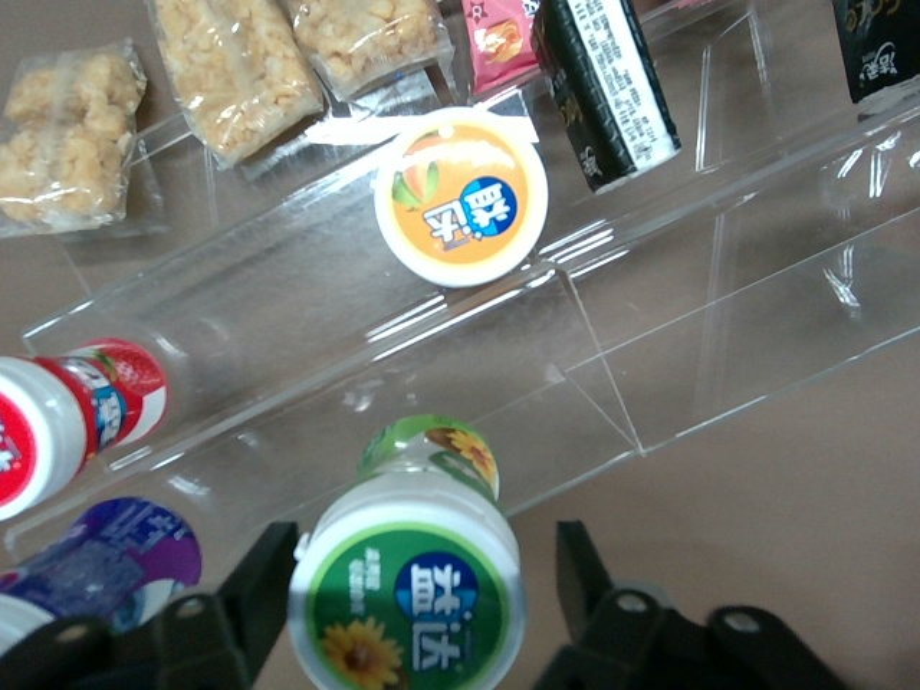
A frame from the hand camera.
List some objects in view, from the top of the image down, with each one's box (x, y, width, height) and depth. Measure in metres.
1. black snack package: [533, 0, 147, 193]; 0.193 m
2. wrapped crispy snack: [150, 0, 173, 167]; 0.288 m
3. wrapped crispy snack: [289, 0, 164, 101]; 0.272 m
4. pink snack packet: [463, 0, 76, 93]; 0.264 m
5. clear plastic tray: [6, 0, 914, 578]; 0.343 m
6. wrapped crispy snack: [0, 42, 147, 189]; 0.280 m
7. red and white bottle: [0, 338, 168, 182]; 0.186 m
8. purple bottle: [0, 497, 201, 159]; 0.171 m

